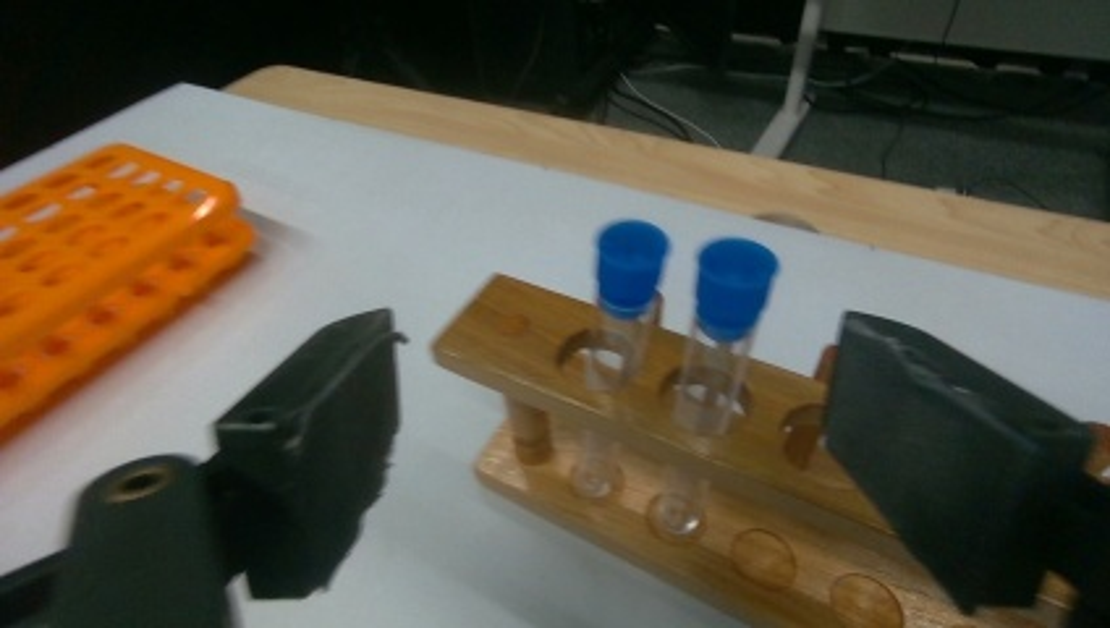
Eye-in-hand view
Input: How long is the blue cap at x=634, y=244 please?
Output: 2.2 cm
Input: Judging by the image, how wide do you think the blue cap at x=634, y=244 is?
Output: 1.4 cm
